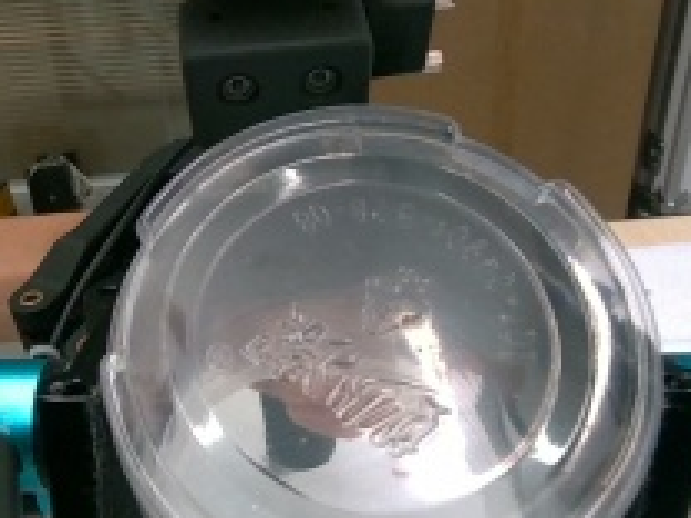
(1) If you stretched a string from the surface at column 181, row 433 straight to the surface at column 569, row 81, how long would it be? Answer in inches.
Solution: About 75.9 inches
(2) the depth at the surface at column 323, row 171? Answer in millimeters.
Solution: About 92 millimeters
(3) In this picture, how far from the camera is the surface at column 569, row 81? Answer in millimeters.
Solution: About 1866 millimeters
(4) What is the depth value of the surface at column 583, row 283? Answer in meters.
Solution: About 0.089 meters
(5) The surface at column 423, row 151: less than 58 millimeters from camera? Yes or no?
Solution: No
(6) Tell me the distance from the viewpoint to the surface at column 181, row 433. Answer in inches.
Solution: About 3.1 inches
